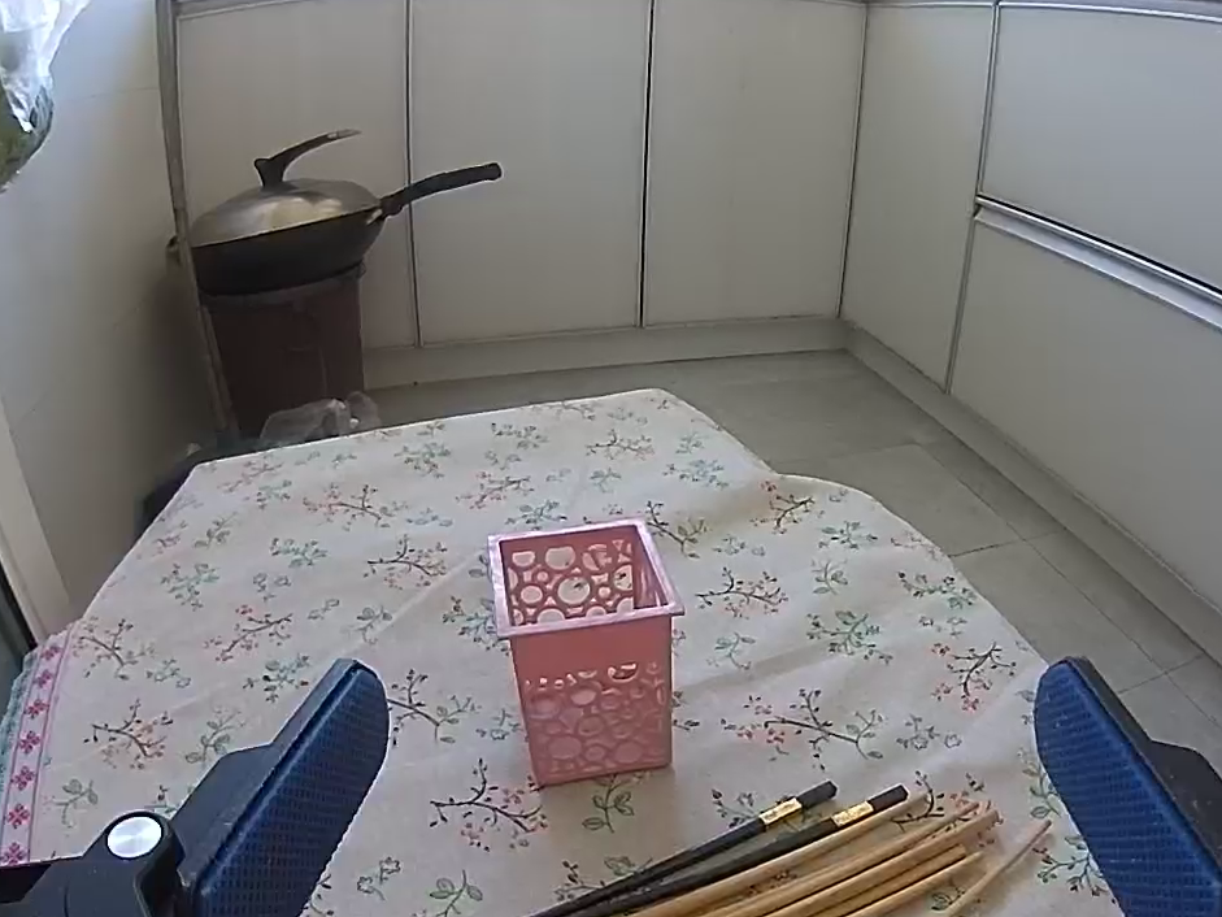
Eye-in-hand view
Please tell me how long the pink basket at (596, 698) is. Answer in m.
Maybe 0.119 metres.

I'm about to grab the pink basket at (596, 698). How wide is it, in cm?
6.7 centimetres

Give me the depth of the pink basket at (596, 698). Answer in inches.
Estimated at 13.3 inches.

